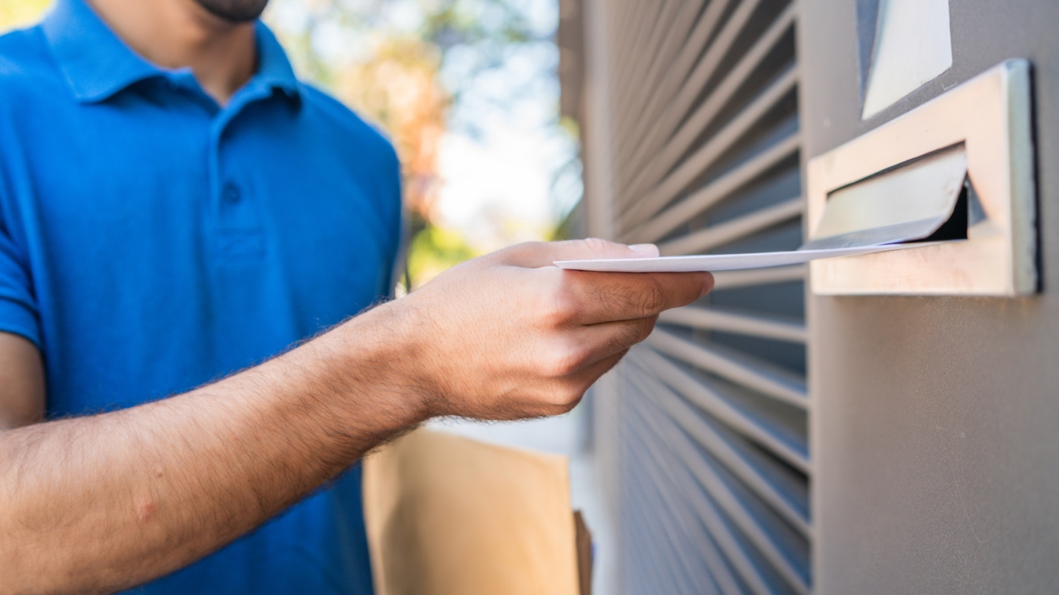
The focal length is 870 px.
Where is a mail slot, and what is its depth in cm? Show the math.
Pixel: (934, 196)
Endpoints: (812, 283), (1030, 131)
Size in the image = √((1030 - 812)² + (283 - 131)²) = 266 px
Actual size ≈ 12.0 cm
Distance from the camera = focal length · actual size / size in the image = 870 · 12.0 / 266 = 39.2 cm
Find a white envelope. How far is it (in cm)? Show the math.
Pixel: (727, 259)
Endpoints: (558, 266), (959, 240)
Size in the image = √((959 - 558)² + (266 - 240)²) = 402 px
Actual size ≈ 18.7 cm
Distance from the camera = focal length · actual size / size in the image = 870 · 18.7 / 402 = 40.5 cm
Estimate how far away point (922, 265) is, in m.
0.413
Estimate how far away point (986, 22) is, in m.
0.385
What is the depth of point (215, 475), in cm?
58.5
